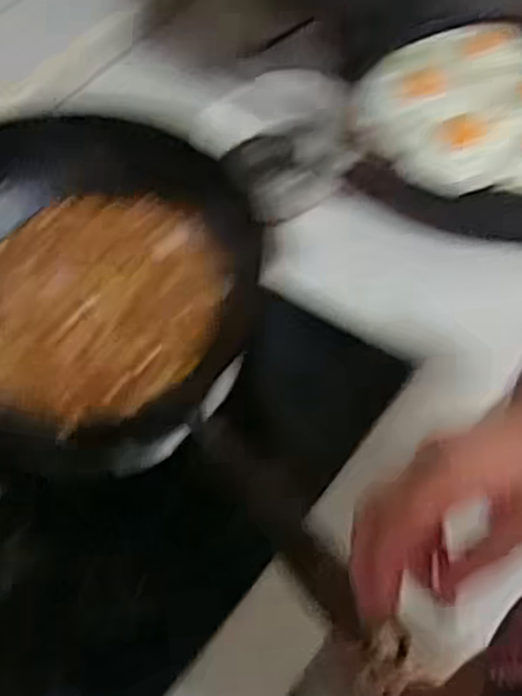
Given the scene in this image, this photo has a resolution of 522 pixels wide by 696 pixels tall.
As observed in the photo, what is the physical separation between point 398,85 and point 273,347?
0.34m

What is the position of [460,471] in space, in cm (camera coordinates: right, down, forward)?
(8.3, 5.2, 33.7)

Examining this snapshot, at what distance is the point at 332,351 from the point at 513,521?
16.81 inches

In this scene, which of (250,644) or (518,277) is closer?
(250,644)

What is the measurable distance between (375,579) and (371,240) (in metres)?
0.52

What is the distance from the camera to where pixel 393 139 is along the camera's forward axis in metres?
0.83

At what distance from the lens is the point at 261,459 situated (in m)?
0.69

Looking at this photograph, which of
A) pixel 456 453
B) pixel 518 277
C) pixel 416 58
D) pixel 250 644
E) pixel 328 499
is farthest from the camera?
pixel 416 58

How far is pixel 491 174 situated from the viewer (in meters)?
0.82

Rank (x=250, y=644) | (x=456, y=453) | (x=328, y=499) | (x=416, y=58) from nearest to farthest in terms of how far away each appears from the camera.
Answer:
(x=456, y=453), (x=250, y=644), (x=328, y=499), (x=416, y=58)

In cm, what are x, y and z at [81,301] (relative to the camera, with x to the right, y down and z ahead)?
(-15.2, -3.8, 68.3)

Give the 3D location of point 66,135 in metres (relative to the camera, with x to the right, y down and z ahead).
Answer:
(-0.170, -0.184, 0.717)

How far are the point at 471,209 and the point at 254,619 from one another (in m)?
0.46

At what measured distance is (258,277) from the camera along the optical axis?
76.7 cm

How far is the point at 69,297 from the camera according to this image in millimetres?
687

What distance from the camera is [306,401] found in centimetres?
71.4

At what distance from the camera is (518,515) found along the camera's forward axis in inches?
12.89

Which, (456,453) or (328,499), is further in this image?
(328,499)

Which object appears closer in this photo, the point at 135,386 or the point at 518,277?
the point at 135,386

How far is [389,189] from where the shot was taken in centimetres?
81.5

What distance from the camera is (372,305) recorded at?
784 millimetres

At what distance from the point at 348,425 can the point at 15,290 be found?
1.017 ft

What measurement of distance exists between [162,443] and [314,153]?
34.2cm
